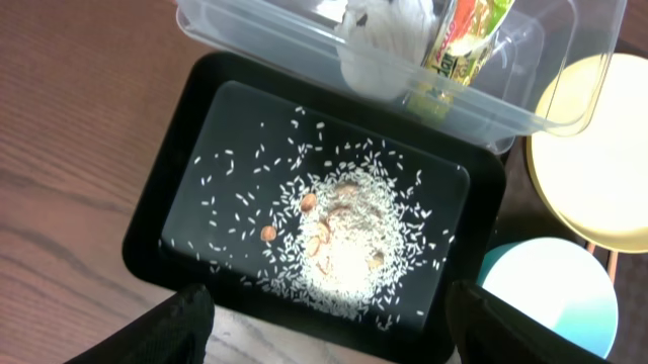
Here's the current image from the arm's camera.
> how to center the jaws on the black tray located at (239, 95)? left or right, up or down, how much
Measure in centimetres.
7.7 cm to the left, then 1.3 cm up.
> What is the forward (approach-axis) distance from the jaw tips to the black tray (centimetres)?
22.6 cm.
